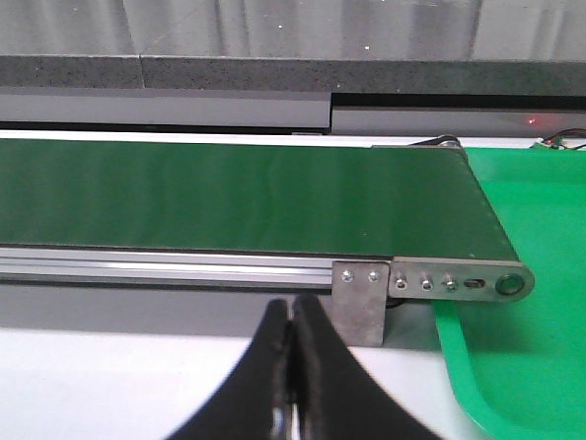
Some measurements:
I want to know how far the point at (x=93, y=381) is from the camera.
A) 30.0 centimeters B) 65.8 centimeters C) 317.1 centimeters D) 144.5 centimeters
A
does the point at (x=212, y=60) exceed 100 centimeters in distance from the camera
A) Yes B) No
B
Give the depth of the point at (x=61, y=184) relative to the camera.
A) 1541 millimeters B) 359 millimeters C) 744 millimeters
B
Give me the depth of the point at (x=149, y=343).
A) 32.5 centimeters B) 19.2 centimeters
A
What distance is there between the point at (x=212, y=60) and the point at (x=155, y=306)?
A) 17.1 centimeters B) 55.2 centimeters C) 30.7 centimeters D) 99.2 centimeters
C
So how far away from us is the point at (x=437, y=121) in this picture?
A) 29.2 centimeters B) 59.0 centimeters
B
